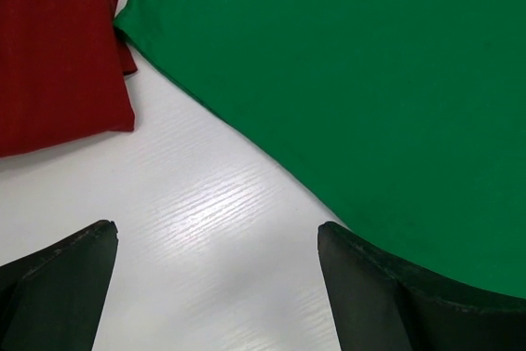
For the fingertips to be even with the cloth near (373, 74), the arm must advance 18.9 cm.
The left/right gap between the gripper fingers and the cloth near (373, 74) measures 12.9 cm to the right.
